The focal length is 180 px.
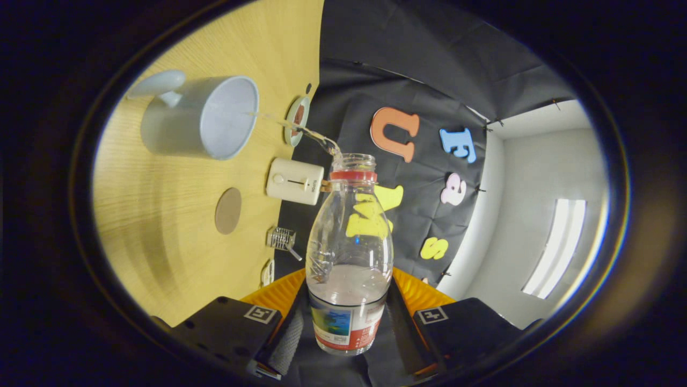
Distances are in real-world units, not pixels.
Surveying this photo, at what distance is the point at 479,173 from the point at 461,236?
61.9 cm

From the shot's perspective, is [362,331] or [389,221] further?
[389,221]

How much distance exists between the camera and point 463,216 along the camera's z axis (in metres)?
1.176

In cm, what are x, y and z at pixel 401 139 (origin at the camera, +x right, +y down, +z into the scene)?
(29.6, -38.8, 90.4)

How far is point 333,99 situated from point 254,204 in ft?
2.349

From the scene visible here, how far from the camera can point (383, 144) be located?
88.2cm

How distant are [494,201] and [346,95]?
7.123 ft

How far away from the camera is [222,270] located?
26.2cm

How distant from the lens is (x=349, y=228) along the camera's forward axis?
101 millimetres

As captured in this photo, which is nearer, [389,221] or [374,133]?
[374,133]

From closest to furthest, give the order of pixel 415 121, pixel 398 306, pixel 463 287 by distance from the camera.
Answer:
pixel 398 306, pixel 415 121, pixel 463 287

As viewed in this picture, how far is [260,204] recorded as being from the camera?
1.516 ft

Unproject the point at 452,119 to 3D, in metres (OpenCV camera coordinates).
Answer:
(0.721, -0.647, 0.951)

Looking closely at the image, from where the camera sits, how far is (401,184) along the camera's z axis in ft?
3.160

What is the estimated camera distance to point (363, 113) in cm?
81.2

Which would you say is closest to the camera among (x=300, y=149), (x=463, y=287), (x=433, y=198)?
(x=300, y=149)

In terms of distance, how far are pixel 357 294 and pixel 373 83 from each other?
107.1 cm

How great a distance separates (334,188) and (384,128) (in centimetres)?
89.0

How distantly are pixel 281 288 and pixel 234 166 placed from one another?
275 millimetres

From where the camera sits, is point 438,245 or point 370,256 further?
point 438,245

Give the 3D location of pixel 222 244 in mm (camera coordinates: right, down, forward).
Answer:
(-245, 99, 267)

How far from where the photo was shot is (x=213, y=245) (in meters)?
0.231

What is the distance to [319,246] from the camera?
0.103 m
